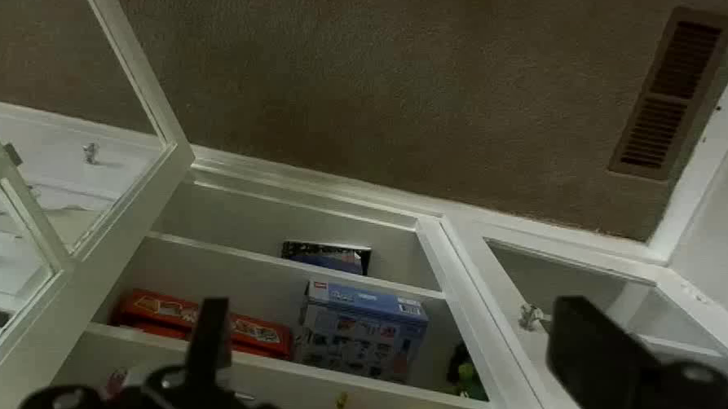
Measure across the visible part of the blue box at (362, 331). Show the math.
Physical size: about 19.9 cm
Edges: (300, 319), (420, 344)
Size in pixels = sqrt((420 - 300)^2 + (344 - 319)^2) = 123 px
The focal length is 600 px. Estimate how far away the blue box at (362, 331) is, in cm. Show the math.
Distance from the camera = focal length * physical size / size in pixels = 600 * 19.9 / 123 = 97.1 cm
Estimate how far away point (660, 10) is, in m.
1.177
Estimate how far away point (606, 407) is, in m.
0.133
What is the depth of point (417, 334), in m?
0.962
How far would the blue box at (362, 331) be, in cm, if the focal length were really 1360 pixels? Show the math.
Distance from the camera = focal length * physical size / size in pixels = 1360 * 19.9 / 123 = 220.0 cm
